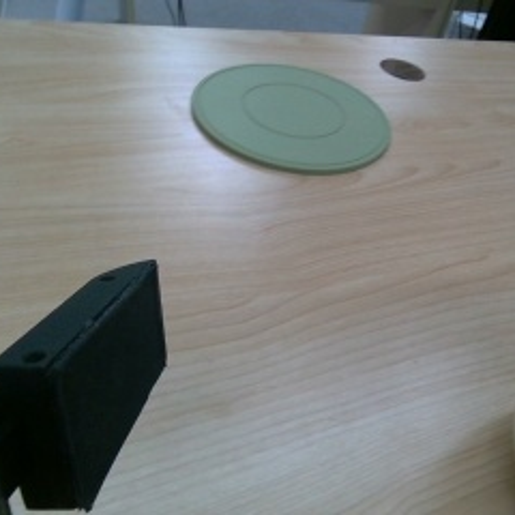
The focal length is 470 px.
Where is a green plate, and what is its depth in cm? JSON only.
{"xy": [284, 112], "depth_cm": 36.8}
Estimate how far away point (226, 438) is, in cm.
19.0
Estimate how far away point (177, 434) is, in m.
0.188
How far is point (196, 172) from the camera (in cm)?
30.2
